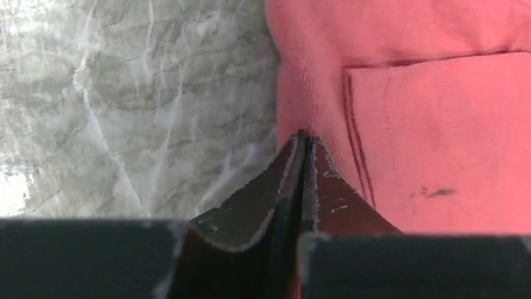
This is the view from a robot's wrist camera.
Q: how far do I still have to push forward to be even with the fabric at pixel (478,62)
No need to be exact.
A: 4 cm.
Q: left/right distance from the fingertips to the fabric
No need to be exact.
A: Right by 7 cm.
